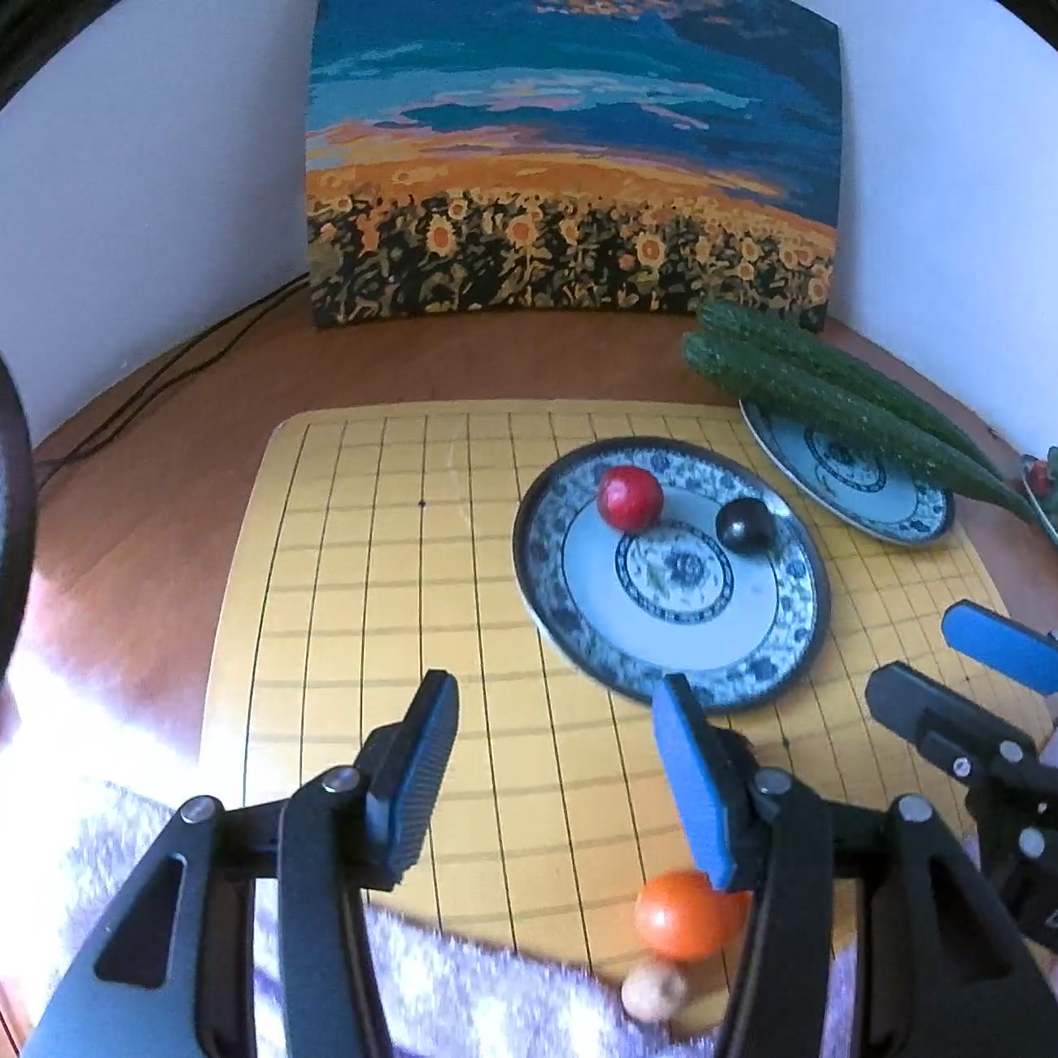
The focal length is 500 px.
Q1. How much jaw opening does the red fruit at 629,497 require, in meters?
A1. 0.030 m, roughly.

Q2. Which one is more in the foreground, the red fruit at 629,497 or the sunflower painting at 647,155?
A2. The nearer one is the red fruit.

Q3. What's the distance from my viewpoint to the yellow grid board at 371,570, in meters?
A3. Roughly 0.206 m from the viewpoint.

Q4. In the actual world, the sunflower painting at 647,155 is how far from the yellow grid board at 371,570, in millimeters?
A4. Roughly 381 mm.

